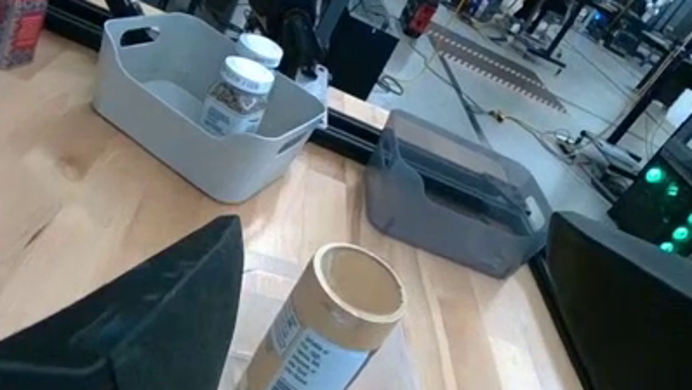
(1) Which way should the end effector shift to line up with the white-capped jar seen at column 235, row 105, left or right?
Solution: left
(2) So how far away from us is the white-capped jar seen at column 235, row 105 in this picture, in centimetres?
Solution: 47.7
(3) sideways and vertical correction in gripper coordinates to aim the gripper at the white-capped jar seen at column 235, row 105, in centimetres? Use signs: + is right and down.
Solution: [-9.7, 7.5]
